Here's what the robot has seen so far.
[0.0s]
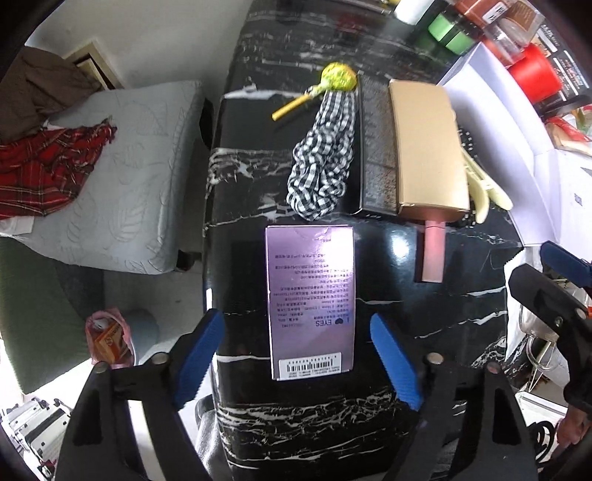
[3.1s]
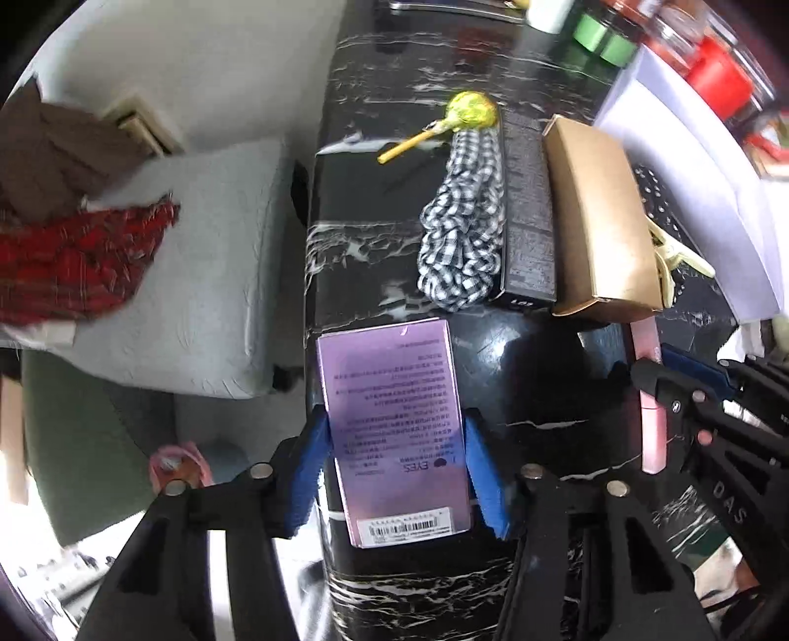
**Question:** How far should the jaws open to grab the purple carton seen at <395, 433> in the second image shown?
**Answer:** 5 cm.

